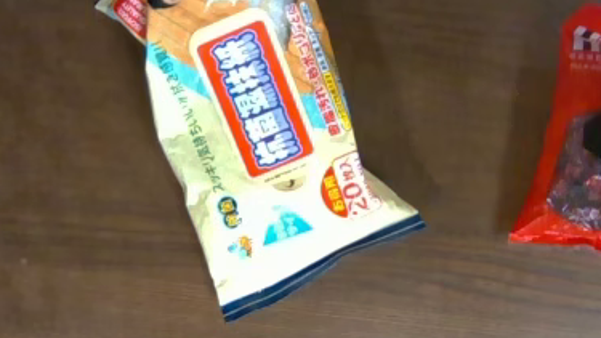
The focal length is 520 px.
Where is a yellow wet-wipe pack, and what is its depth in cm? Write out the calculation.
Position in the image: (287, 204)
Endpoints: (165, 152), (338, 79)
Size in pixels = √((338 - 165)² + (152 - 79)²) = 188 px
Actual size ≈ 11.3 cm
Distance from the camera = focal length × actual size / size in pixels = 520 × 11.3 / 188 = 31.3 cm
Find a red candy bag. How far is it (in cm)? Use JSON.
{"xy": [590, 209], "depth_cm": 31.8}
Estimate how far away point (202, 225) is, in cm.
32.1
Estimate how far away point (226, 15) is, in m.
0.298
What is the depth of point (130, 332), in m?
0.337
